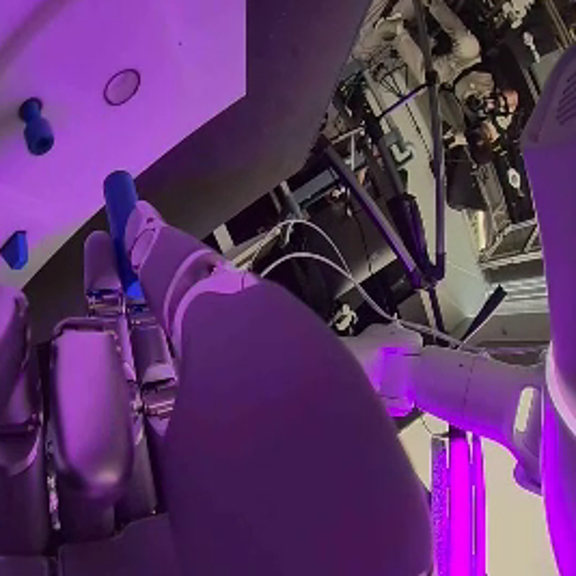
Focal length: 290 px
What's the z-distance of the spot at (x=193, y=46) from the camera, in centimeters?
15.2 centimeters

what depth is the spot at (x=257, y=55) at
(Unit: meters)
0.210 meters

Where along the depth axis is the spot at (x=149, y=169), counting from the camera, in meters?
0.245 meters

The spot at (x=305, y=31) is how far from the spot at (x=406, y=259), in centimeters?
53.5 centimeters

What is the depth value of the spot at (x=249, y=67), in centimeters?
21.6 centimeters

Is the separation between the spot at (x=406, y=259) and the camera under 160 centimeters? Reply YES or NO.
YES

